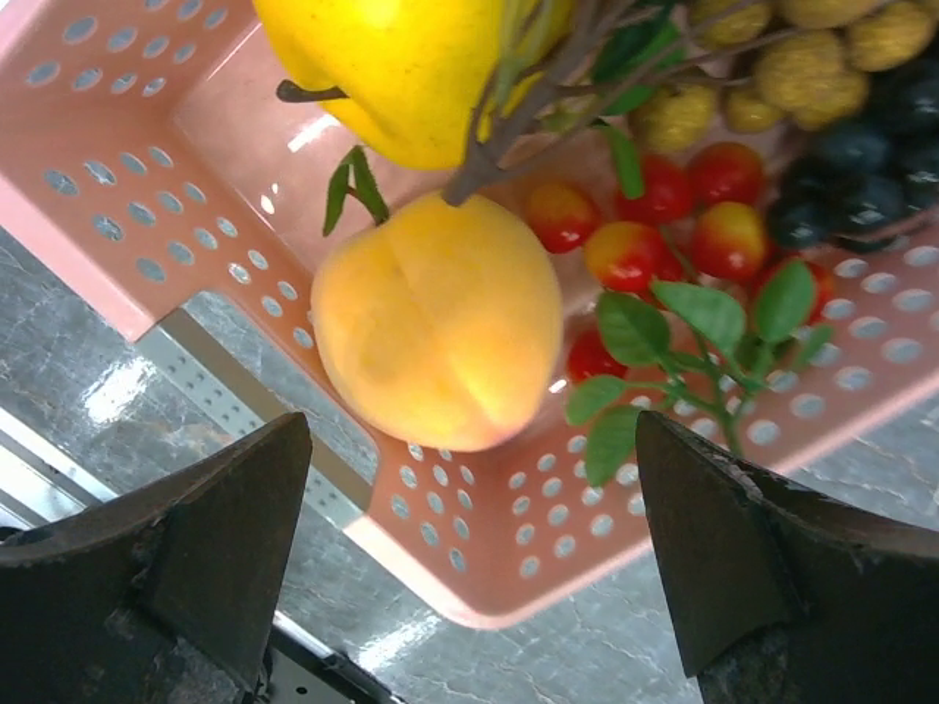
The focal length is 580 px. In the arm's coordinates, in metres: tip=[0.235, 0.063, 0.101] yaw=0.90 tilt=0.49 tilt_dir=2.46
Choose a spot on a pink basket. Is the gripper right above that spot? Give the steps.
Pink basket: at (157, 165)
Where the gripper would land: (469, 393)
Gap right in the image ≈ -0.100 m
Gap up in the image ≈ 0.061 m
Image right, in the arm's axes = (cos(yaw), sin(yaw)) = (cos(0.90), sin(0.90)) = (0.622, 0.783)
Image up, in the arm's axes = (-sin(yaw), cos(yaw)) = (-0.783, 0.622)
Move = gap right * image right + gap up * image up = -0.100 * (0.622, 0.783) + 0.061 * (-0.783, 0.622) = (-0.110, -0.040) m
Goal = tip + move = (0.235, 0.063) + (-0.110, -0.040) = (0.125, 0.023) m
Distance to move = sqrt((-0.110)^2 + (-0.040)^2) = 0.117 m
Lined up (within 0.02 m)? 0.117 >= 0.02, so no
